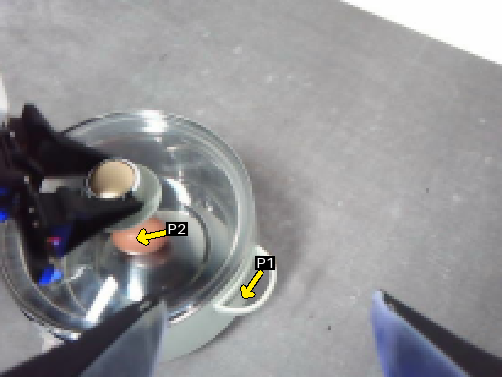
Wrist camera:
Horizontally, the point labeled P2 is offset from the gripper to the left.
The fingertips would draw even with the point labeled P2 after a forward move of 29.2 cm.
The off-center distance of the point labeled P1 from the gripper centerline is 2.6 cm to the left.
